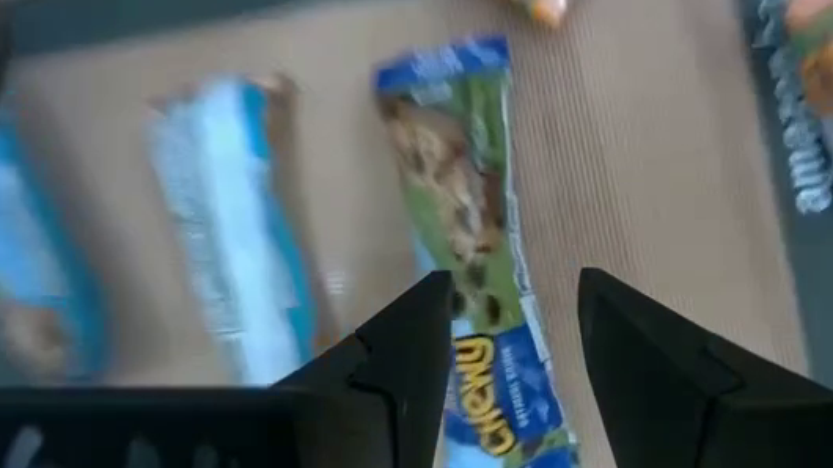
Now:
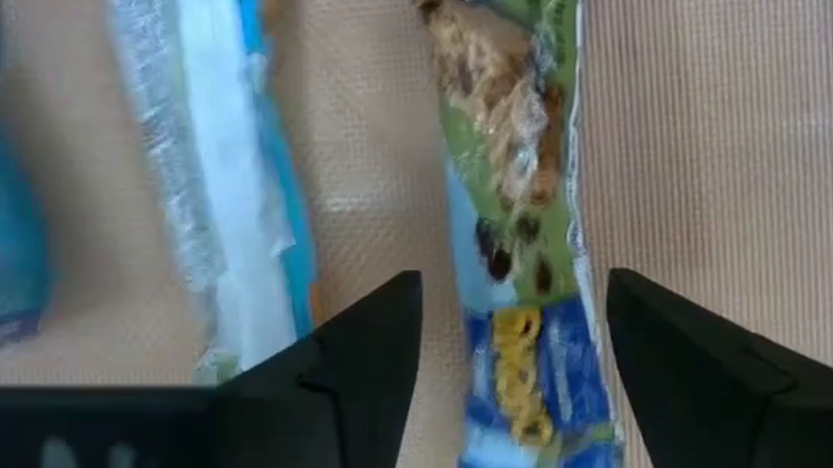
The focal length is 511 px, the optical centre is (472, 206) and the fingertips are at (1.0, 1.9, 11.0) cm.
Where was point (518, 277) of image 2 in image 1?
[472, 312]
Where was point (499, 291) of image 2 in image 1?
[457, 325]
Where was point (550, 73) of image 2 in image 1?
[485, 153]
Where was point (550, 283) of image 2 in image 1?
[500, 316]
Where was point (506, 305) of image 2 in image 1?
[464, 336]
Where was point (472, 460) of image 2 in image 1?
out of view
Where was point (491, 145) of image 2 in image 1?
[442, 212]
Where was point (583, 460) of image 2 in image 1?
[545, 465]
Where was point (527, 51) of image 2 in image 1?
[465, 138]
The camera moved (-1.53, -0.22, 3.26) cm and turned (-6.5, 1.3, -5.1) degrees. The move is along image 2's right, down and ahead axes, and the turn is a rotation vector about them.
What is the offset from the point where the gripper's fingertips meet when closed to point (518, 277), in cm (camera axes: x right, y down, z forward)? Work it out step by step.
In image 1: (472, 312)
Lens distortion: small
With the camera's turn undone = (472, 312) rotated by (6.5, -1.3, 5.1) degrees = (454, 252)
Disparity in x = 454 - 518 = -64 px
Pixels from centre = 454 - 472 = -18 px
Depth = (focal length * move right - pixels from centre * move ahead) / disparity = (511 * (-1.53) - (-18) * 3.26) / (-64) = (-781.83 - (-58.68)) / (-64) = -723.15 / (-64) = 11.3 cm
Right of the camera = (x - centre x) * depth / focal length = (518 - 472) * 11.3 / 511 = 1.0 cm
Down from the camera = (y - centre y) * depth / focal length = (277 - 206) * 11.3 / 511 = 1.6 cm
Offset = (right, down, depth) - fingertips = (1.0, 1.6, 11.3) - (1.0, 1.9, 11.0) = (0.0, -0.3, 0.3) cm
Would closing now pinch that exact spot? yes
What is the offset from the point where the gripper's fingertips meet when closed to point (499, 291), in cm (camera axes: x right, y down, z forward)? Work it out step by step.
In image 1: (457, 325)
Lens distortion: small
With the camera's turn undone = (457, 325) rotated by (6.5, -1.3, 5.1) degrees = (438, 263)
Disparity in x = 438 - 499 = -61 px
Pixels from centre = 438 - 472 = -34 px
Depth = (focal length * move right - pixels from centre * move ahead) / disparity = (511 * (-1.53) - (-34) * 3.26) / (-61) = (-781.83 - (-110.84)) / (-61) = -670.99 / (-61) = 11.0 cm
Right of the camera = (x - centre x) * depth / focal length = (499 - 472) * 11.0 / 511 = 0.6 cm
Down from the camera = (y - centre y) * depth / focal length = (291 - 206) * 11.0 / 511 = 1.8 cm
Offset = (right, down, depth) - fingertips = (0.6, 1.8, 11.0) - (1.0, 1.9, 11.0) = (-0.4, -0.1, 0.0) cm
Would closing now pinch that exact spot? yes
